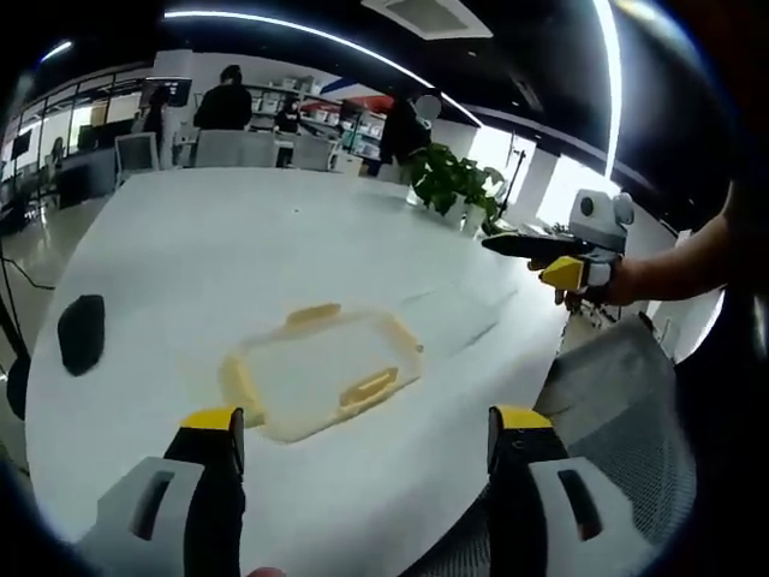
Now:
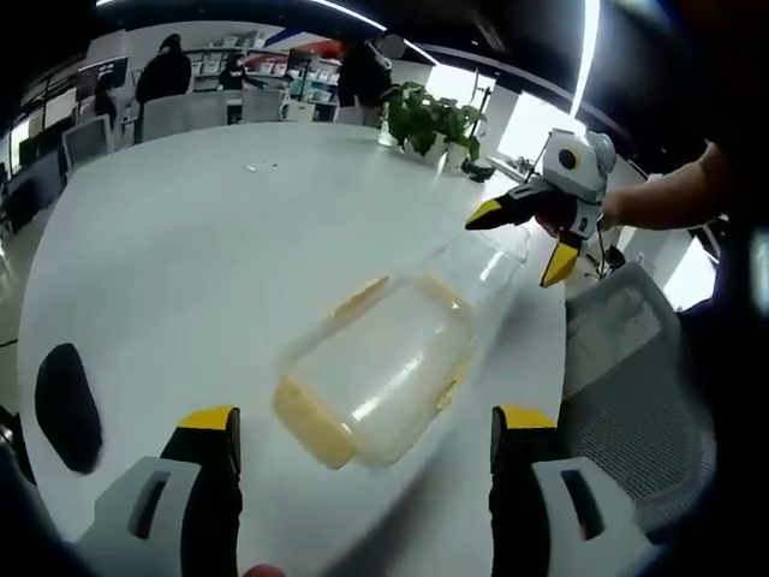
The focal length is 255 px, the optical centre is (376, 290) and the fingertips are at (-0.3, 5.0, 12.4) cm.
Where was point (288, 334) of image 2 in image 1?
[251, 332]
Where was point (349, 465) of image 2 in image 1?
[254, 431]
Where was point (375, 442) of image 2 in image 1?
[281, 422]
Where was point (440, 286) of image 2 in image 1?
[396, 324]
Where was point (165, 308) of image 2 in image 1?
[180, 293]
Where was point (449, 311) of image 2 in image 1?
[397, 347]
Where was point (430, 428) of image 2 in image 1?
[340, 430]
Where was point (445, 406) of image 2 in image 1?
[355, 414]
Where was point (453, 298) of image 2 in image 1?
[405, 337]
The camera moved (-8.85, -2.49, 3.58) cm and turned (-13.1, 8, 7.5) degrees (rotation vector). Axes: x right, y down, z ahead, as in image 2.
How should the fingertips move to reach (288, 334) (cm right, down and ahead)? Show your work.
Same point in image 1: (251, 332)
Lens distortion: too large to triangulate
Depth ≈ 18.9 cm
Right of the camera ≈ -6.9 cm
Down from the camera ≈ 3.4 cm
Offset = (right, down, depth) − fingertips = (-6.9, 3.4, 18.9) − (-0.3, 5.0, 12.4) = (-6.6, -1.6, 6.5) cm
If I closed now, would that point be between the fingertips? no
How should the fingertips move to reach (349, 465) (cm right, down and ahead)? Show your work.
Same point in image 1: (254, 431)
Lens distortion: too large to triangulate
Depth ≈ 12.9 cm
Right of the camera ≈ -1.7 cm
Down from the camera ≈ 10.8 cm
Offset = (right, down, depth) − fingertips = (-1.7, 10.8, 12.9) − (-0.3, 5.0, 12.4) = (-1.4, 5.8, 0.5) cm
If I closed now, would that point be between the fingertips? no
